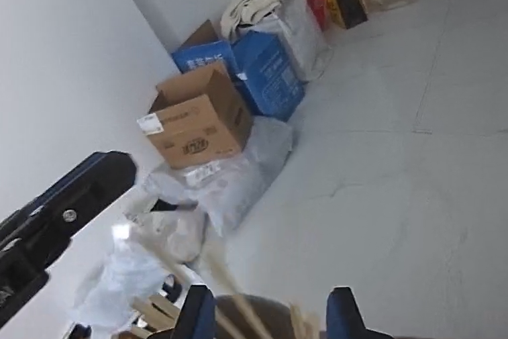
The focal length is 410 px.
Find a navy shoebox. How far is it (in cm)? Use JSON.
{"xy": [258, 63], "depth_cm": 121.4}
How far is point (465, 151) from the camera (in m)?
0.962
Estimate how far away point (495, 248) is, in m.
0.764
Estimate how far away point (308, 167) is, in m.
1.166
